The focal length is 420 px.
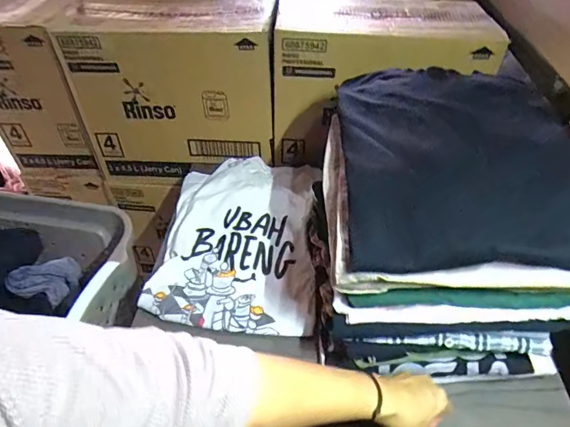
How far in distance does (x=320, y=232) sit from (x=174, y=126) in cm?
54.1

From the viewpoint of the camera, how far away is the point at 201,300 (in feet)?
2.089

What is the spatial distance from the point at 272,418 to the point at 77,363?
0.171m

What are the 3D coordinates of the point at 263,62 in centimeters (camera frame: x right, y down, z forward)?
(-4.0, -29.0, 80.6)

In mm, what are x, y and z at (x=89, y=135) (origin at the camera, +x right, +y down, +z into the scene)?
(-420, -167, 905)

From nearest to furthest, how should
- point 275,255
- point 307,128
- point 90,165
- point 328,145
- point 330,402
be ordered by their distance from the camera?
point 330,402 → point 328,145 → point 275,255 → point 307,128 → point 90,165

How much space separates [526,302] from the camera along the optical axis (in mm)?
444

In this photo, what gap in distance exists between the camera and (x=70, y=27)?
2.399ft

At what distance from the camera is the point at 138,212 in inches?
40.62

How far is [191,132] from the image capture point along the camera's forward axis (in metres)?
1.054

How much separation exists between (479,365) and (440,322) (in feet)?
0.316

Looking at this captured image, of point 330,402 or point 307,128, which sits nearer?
point 330,402

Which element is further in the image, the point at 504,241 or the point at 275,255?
the point at 275,255

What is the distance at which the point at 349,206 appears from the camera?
0.473m

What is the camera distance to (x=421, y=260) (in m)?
0.402

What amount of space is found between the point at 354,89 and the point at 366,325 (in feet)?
1.071

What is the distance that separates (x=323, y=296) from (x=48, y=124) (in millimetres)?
715

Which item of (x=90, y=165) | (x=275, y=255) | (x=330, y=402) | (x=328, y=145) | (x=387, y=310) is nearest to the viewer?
(x=330, y=402)

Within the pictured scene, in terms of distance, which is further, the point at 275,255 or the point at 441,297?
the point at 275,255

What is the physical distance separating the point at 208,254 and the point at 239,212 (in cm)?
9.9

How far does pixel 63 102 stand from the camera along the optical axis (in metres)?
0.859

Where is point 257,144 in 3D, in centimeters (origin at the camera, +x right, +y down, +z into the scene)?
(-5.7, -14.3, 86.7)

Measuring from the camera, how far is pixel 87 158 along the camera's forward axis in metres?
0.963
